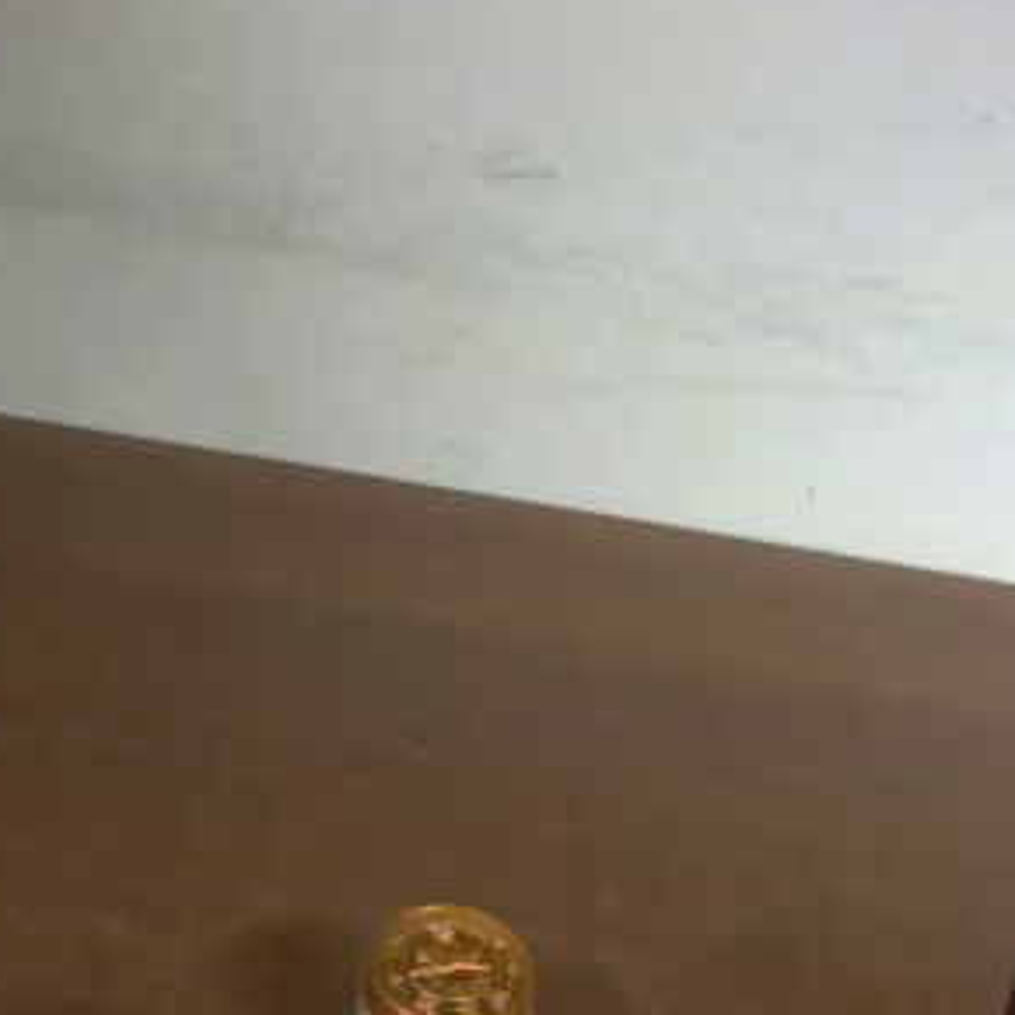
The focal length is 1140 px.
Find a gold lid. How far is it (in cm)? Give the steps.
Location: (449, 964)
Endpoints: (365, 981), (530, 981)
Apparent size = 530 - 365 = 165 px
Actual size ≈ 3.8 cm
Depth = focal length × actual size / apparent size = 1140 × 3.8 / 165 = 26.3 cm
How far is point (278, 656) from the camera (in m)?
0.467
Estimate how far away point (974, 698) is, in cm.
51.7
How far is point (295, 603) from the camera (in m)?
0.506
